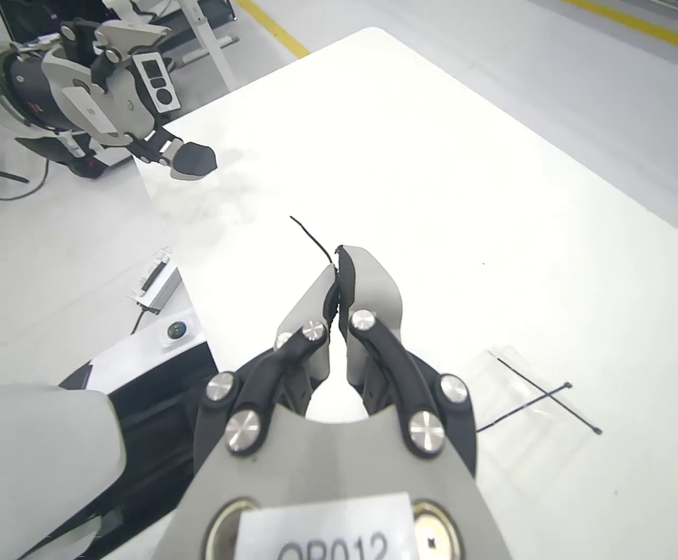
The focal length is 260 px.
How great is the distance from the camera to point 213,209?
1.279ft

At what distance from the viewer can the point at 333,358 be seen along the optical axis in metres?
0.290

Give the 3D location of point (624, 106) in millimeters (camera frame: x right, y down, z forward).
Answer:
(1341, -757, 1142)

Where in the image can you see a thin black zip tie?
(310,236)

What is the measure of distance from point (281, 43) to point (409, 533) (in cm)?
231.7

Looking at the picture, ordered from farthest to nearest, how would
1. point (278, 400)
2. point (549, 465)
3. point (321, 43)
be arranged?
point (321, 43) → point (549, 465) → point (278, 400)

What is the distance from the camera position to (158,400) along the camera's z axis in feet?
1.945

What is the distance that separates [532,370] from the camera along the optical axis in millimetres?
271

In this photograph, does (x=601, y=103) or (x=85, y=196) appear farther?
(x=85, y=196)

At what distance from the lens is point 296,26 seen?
1699 millimetres

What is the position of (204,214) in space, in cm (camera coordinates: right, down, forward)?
(-22.8, -8.4, 38.7)

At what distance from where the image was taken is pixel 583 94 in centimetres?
119.4

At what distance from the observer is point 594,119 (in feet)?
3.739

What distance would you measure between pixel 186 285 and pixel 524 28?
7.108 ft

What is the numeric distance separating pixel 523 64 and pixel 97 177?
2525 millimetres

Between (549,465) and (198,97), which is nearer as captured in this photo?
(549,465)

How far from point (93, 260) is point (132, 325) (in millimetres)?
477

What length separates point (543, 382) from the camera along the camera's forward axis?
0.266m
